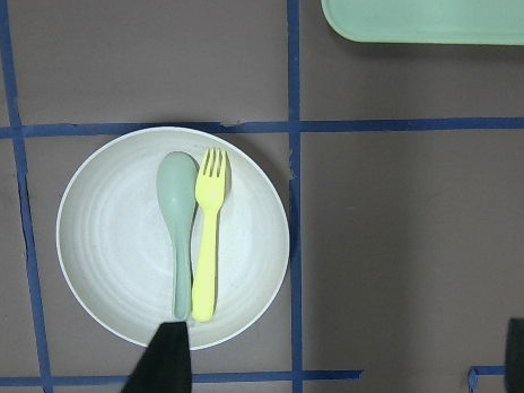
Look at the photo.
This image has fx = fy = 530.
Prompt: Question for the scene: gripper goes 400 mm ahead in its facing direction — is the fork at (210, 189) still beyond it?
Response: No.

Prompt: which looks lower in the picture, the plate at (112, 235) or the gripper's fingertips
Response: In the picture, the gripper's fingertips appear lower than the plate at (112, 235).

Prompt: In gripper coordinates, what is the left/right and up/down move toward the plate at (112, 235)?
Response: Shift 195 mm left and 54 mm down.

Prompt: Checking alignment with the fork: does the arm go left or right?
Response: Left, no doubt.

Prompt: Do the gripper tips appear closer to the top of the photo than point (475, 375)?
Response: Yes.

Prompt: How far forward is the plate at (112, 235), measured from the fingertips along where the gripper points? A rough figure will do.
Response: About 307 mm along the axis.

